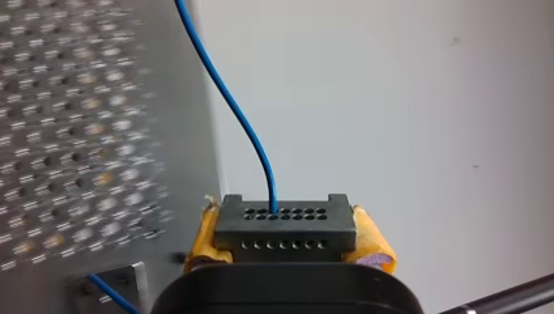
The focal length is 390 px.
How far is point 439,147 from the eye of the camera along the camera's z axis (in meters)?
0.411

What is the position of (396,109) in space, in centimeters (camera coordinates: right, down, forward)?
(11.8, -5.9, 39.6)

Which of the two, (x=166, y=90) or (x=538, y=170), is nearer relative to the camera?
(x=166, y=90)

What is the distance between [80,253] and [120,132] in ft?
0.322

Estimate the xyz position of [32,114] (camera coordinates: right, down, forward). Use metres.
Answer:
(-0.187, -0.040, 0.299)

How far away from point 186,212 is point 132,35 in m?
0.151

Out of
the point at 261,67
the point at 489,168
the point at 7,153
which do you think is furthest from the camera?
the point at 489,168

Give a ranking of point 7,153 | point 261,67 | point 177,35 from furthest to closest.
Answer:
point 261,67, point 177,35, point 7,153

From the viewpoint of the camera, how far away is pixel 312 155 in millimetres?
367

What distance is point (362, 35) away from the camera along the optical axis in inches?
15.24

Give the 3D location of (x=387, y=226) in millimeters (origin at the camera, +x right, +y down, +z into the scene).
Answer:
(107, 58, 389)

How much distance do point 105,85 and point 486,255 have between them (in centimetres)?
41.2

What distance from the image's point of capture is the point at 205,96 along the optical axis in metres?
0.338

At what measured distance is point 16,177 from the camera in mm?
294

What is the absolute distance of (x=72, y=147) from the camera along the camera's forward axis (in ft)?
1.004

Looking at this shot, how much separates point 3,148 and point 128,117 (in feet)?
0.299

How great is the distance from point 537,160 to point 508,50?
0.424ft

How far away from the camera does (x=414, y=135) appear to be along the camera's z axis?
402mm

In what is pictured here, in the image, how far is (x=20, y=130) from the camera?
296 millimetres

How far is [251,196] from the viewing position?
348 millimetres

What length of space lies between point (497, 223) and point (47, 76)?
1.490 feet

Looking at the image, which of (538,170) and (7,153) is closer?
(7,153)

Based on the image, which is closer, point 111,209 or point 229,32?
point 111,209
